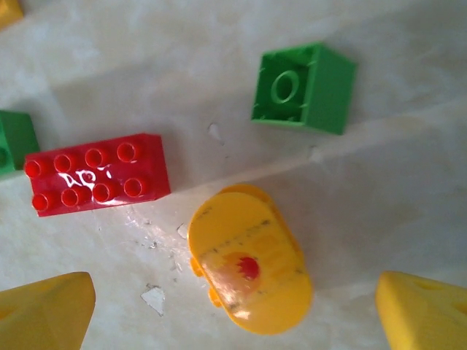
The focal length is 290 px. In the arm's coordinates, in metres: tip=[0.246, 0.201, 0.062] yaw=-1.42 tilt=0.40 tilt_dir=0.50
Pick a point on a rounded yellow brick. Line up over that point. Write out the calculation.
Rounded yellow brick: pixel (248, 262)
Spot straight below the gripper: (243, 260)
Gap right in the picture ≈ 0.002 m
Gap up in the picture ≈ 0.000 m
Picture right, in the arm's axes = (cos(yaw), sin(yaw)) = (cos(-1.42), sin(-1.42)) = (0.150, -0.989)
Picture up, in the arm's axes = (-sin(yaw), cos(yaw)) = (0.989, 0.150)
Move = gap right × picture right + gap up × picture up = 0.002 × (0.150, -0.989) + 0.000 × (0.989, 0.150) = (0.000, -0.002) m
Goal = tip + move = (0.246, 0.201) + (0.000, -0.002) = (0.246, 0.199) m
Length of the move = √(0.000² + (-0.002)²) = 0.002 m
Lined up before the move (within 0.02 m)? 0.002 < 0.02, so yes
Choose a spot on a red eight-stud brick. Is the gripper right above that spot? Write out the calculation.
Red eight-stud brick: pixel (97, 182)
Spot straight below the gripper: (243, 260)
Gap right in the picture ≈ -0.069 m
Gap up in the picture ≈ 0.031 m
Picture right, in the arm's axes = (cos(yaw), sin(yaw)) = (cos(-1.42), sin(-1.42)) = (0.150, -0.989)
Picture up, in the arm's axes = (-sin(yaw), cos(yaw)) = (0.989, 0.150)
Move = gap right × picture right + gap up × picture up = -0.069 × (0.150, -0.989) + 0.031 × (0.989, 0.150) = (0.020, 0.073) m
Goal = tip + move = (0.246, 0.201) + (0.020, 0.073) = (0.266, 0.274) m
Length of the move = √(0.020² + 0.073²) = 0.076 m
Lined up (within 0.02 m)? 0.076 ≥ 0.02, so no
